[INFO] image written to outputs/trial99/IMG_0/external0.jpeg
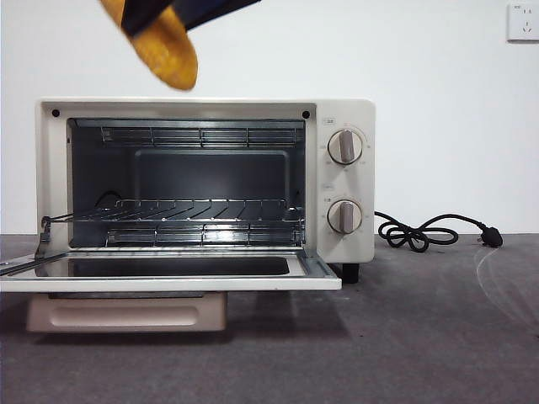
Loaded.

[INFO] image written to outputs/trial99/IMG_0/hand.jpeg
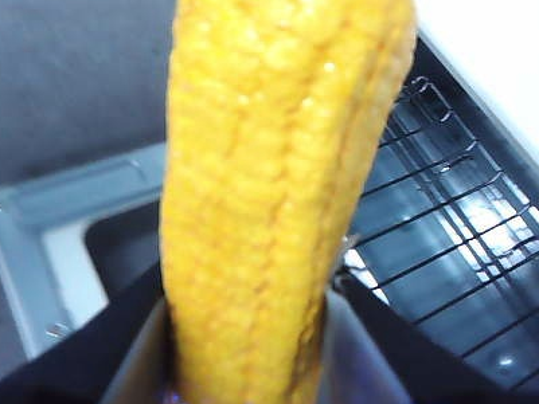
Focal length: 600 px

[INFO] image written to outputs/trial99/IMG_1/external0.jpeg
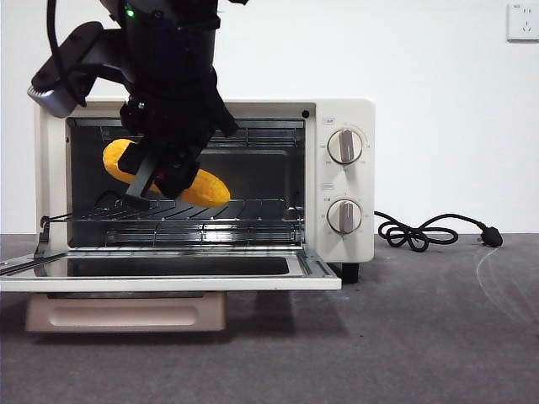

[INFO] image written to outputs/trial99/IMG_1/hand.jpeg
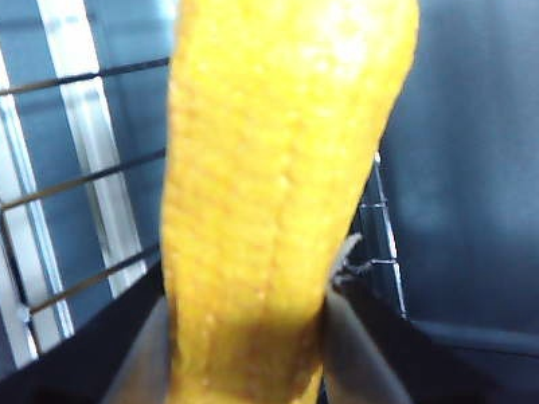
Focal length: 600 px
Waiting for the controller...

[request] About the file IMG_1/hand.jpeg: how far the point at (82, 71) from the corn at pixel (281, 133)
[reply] Around 6.5 in, point to point.
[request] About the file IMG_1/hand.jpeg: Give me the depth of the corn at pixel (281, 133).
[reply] The camera is 3.4 in from the corn at pixel (281, 133).
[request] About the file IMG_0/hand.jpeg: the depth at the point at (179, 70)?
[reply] It's roughly 3.5 in from the lens.
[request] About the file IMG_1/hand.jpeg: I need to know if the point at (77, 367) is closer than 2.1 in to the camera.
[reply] Nope
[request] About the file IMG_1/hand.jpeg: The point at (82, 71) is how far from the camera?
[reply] I'd estimate 9.0 in.
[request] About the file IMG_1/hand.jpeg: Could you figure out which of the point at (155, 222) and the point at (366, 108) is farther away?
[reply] That would be the point at (155, 222).
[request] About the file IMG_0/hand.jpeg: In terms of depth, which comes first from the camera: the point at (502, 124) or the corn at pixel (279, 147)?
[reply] The nearer one is the corn at pixel (279, 147).
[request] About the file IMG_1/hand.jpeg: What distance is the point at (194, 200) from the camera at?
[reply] That's 3.8 in.
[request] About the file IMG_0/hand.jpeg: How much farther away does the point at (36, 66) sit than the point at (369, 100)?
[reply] Estimated 13.0 in.
